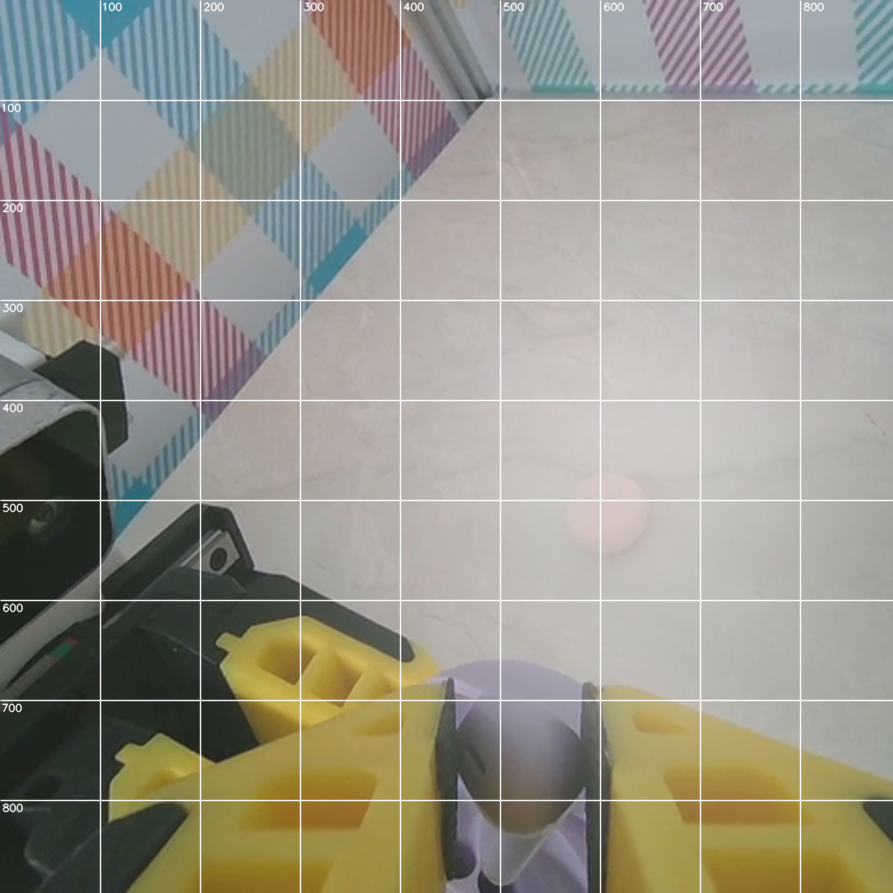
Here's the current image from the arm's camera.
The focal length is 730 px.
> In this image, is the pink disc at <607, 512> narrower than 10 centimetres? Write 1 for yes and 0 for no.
1
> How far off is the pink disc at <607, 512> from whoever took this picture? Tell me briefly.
About 41.7 centimetres from the camera.
